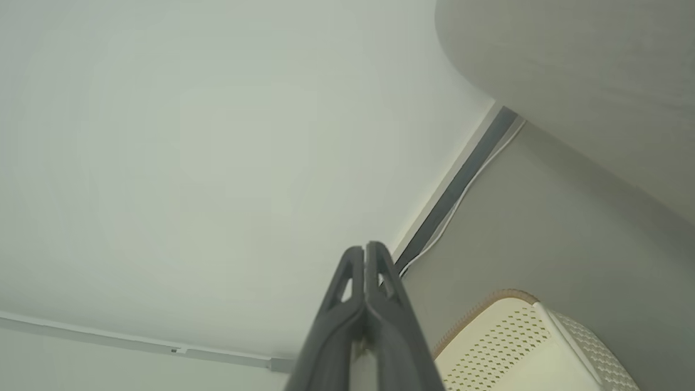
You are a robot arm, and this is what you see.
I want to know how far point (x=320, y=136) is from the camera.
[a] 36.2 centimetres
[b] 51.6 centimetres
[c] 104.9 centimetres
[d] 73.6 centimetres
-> [d]
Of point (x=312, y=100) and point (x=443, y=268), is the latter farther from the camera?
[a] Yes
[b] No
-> [a]
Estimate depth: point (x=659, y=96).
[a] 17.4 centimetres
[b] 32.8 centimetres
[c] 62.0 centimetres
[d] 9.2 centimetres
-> [a]
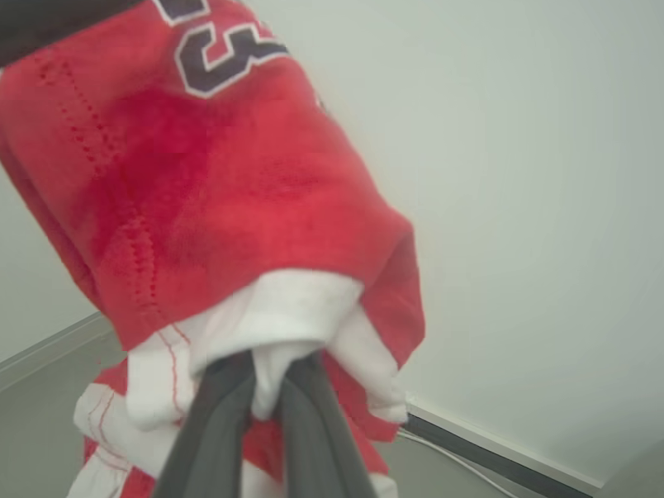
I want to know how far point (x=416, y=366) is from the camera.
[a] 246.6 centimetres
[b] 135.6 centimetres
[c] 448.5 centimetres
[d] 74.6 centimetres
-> [d]
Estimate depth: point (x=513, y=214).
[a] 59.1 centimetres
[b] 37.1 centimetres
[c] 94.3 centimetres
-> [a]
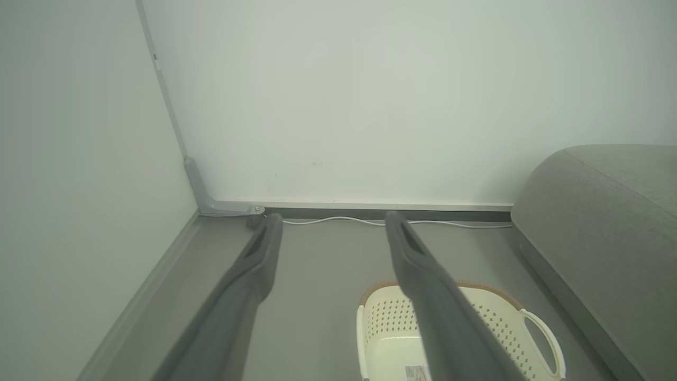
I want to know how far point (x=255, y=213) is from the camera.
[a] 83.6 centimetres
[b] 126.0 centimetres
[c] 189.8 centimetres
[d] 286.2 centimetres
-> [a]
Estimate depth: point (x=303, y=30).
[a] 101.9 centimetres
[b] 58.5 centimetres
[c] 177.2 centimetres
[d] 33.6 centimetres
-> [b]
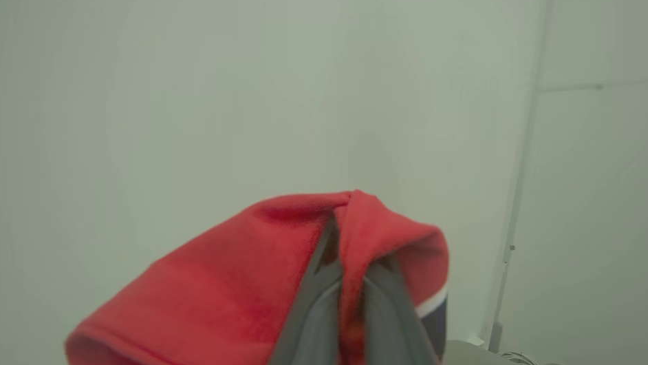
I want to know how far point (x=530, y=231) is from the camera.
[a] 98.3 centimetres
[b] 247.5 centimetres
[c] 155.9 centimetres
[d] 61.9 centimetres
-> [a]
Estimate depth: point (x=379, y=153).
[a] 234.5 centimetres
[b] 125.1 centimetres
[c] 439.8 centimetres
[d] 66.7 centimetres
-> [d]
